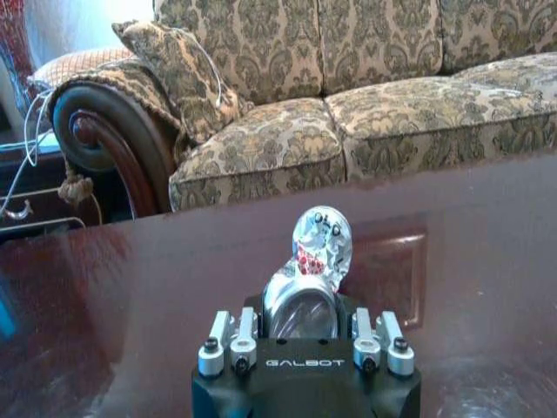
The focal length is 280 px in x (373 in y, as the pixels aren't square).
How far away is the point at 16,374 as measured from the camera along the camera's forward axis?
0.801 ft

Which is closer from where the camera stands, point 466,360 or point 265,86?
point 466,360

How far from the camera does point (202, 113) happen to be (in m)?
0.944

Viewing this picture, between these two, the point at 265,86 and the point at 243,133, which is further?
the point at 265,86

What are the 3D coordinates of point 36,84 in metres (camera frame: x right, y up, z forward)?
(-1.057, 0.416, 1.209)

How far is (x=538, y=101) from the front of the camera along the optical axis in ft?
2.442

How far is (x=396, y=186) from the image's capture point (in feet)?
1.281

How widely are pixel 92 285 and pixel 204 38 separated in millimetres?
1124

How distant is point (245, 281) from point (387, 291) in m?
0.134

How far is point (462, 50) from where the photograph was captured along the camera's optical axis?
47.15 inches

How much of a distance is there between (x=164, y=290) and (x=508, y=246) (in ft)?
1.110

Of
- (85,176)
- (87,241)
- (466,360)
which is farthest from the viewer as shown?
(85,176)

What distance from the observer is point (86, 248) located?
1.312 ft

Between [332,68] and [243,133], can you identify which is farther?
[332,68]

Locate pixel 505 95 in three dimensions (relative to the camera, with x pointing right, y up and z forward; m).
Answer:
(0.628, 0.247, 0.785)

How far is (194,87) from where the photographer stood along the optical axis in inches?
37.18

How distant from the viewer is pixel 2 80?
1649 millimetres

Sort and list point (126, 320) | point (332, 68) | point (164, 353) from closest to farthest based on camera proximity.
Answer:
1. point (164, 353)
2. point (126, 320)
3. point (332, 68)

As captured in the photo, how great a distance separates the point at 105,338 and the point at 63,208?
0.937 meters

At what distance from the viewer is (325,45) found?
1235 mm

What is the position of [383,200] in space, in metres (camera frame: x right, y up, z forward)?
(0.133, 0.012, 0.367)

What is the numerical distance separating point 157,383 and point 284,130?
0.714m

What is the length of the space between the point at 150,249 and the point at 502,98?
91.6 centimetres
